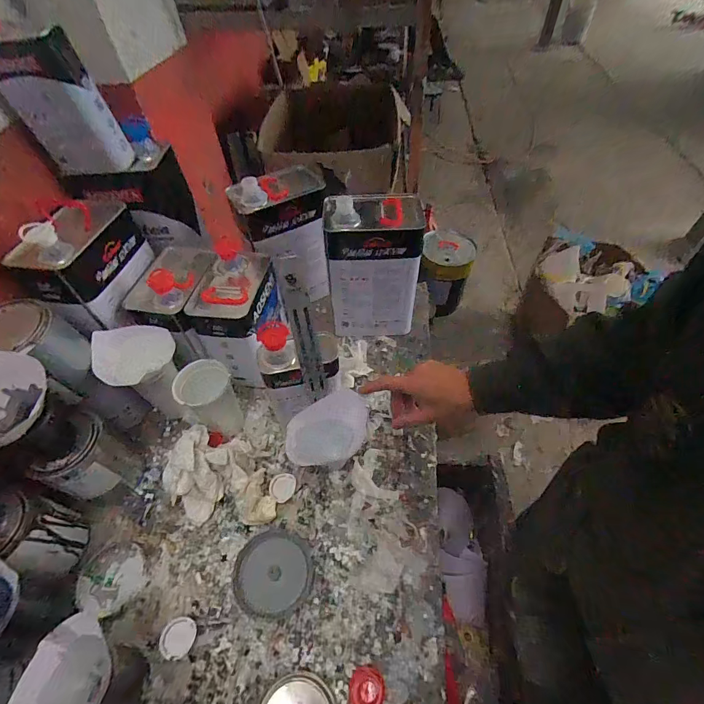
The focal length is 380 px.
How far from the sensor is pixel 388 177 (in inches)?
41.72

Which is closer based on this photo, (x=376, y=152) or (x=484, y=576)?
(x=484, y=576)

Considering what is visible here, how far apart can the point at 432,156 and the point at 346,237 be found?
2302 millimetres

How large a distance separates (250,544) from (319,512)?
0.106 meters

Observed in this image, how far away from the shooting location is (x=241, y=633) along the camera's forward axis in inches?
19.36

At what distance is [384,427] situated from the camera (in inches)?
26.09

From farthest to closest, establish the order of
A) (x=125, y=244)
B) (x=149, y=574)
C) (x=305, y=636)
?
(x=125, y=244)
(x=149, y=574)
(x=305, y=636)

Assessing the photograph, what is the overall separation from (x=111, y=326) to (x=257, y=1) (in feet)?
2.371

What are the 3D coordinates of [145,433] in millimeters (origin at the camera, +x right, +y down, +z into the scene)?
(-361, 143, 658)

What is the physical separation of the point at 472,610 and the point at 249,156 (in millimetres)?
1200

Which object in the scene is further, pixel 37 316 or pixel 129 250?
pixel 129 250

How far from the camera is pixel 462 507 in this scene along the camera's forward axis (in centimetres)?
72.6

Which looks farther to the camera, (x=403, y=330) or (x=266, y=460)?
(x=403, y=330)

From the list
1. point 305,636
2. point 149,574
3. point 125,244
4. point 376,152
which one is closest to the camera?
point 305,636

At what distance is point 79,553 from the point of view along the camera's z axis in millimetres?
553

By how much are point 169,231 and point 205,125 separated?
1.647 feet

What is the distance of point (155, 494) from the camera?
61.5 centimetres

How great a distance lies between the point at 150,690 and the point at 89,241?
62.3 cm

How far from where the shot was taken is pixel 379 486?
60.1 centimetres

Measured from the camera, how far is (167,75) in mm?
869

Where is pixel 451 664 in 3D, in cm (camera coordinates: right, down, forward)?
(16.7, 52.3, 62.9)

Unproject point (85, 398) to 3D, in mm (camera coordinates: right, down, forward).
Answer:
(-390, 68, 550)

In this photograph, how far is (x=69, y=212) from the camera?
1.925 feet
